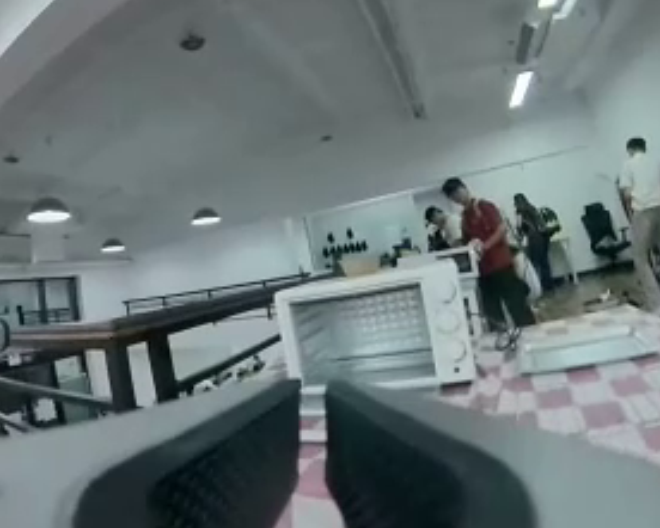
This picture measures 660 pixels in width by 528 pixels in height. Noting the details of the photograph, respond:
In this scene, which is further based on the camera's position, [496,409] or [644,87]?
[644,87]

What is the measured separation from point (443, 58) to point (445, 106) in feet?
3.365

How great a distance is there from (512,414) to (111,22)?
383.8cm

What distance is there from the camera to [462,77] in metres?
4.923

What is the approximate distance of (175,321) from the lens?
1.082 meters

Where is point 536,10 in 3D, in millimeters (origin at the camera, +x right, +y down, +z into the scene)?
(1921, -2240, 2541)

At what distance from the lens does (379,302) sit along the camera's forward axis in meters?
1.047

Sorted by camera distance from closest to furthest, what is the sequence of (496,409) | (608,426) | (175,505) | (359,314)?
(175,505)
(608,426)
(496,409)
(359,314)

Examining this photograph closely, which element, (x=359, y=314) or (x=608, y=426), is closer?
(x=608, y=426)

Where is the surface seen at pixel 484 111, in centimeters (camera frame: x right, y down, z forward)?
(247.6, -237.4, 514.8)

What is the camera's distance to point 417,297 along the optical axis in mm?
1008

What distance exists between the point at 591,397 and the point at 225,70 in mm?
4343

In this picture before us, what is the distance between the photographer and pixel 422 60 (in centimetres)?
421.3

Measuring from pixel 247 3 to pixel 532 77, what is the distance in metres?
3.628

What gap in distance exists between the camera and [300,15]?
9.939 ft

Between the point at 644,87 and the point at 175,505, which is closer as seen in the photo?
the point at 175,505

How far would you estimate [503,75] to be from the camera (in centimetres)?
488.8

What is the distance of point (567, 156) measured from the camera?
16.205ft

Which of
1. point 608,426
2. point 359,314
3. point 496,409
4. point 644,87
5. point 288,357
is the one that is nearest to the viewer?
point 608,426

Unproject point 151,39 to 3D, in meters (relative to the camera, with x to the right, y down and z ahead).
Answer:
(-1.758, -2.166, 2.887)

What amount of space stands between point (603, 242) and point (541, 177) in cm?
143.8

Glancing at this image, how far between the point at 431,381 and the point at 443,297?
0.187m

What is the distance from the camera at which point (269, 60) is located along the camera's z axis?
12.088ft
